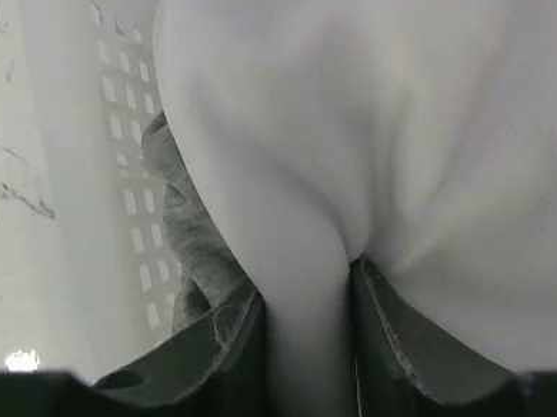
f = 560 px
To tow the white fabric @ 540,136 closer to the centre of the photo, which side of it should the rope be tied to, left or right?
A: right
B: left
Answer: B
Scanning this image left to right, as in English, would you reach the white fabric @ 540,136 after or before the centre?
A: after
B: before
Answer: A
